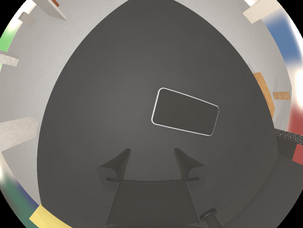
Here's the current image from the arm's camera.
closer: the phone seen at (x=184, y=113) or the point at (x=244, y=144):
the phone seen at (x=184, y=113)
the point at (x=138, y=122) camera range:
20 cm
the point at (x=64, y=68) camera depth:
17 cm
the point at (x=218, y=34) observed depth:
19 cm
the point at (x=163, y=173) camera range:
22 cm
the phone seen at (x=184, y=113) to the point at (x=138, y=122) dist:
9 cm
